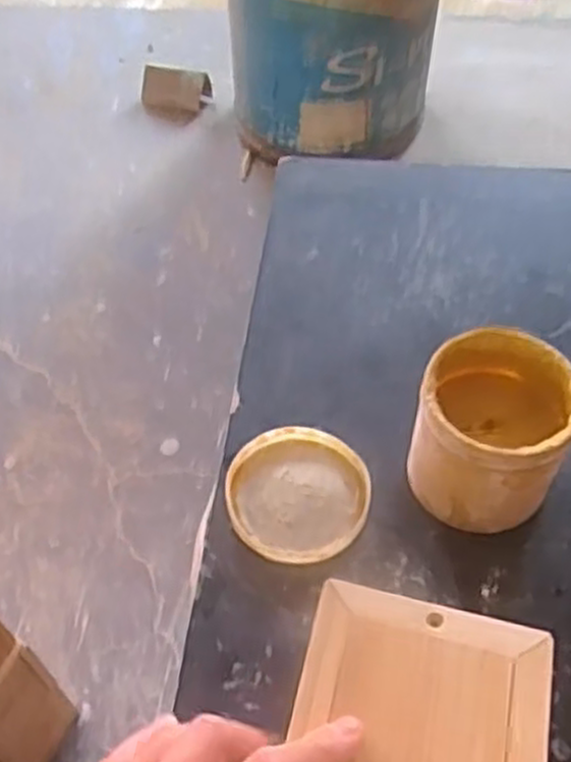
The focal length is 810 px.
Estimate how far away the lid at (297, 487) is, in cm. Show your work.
Opposite edges: (224, 495), (372, 495)
True size ≈ 8.9 cm
Size in the image = 372 − 224 = 148 px
Depth = focal length × true size ÷ size in the image = 810 × 8.9 ÷ 148 = 48.7 cm
